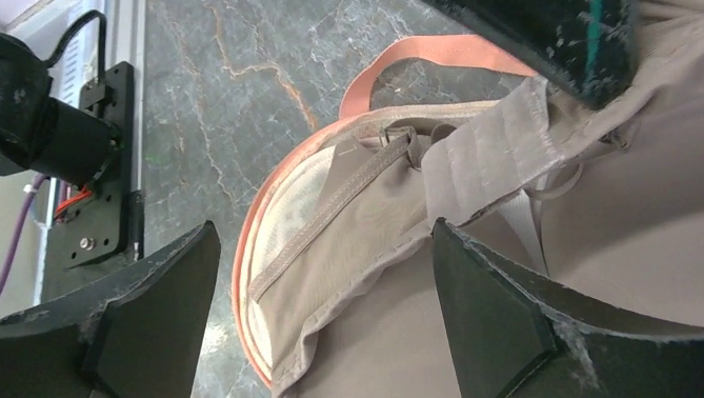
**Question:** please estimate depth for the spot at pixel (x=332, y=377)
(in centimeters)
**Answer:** It's about 21.7 centimeters away.

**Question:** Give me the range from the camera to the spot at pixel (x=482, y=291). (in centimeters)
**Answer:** 10.3 centimeters from the camera.

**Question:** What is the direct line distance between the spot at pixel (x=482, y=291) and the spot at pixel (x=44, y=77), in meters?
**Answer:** ~0.367 meters

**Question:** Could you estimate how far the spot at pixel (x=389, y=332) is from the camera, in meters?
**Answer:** I'd estimate 0.208 meters.

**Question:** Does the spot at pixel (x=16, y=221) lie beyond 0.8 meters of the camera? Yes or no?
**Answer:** no

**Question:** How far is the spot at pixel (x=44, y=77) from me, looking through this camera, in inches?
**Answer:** It's roughly 13.0 inches from the lens.

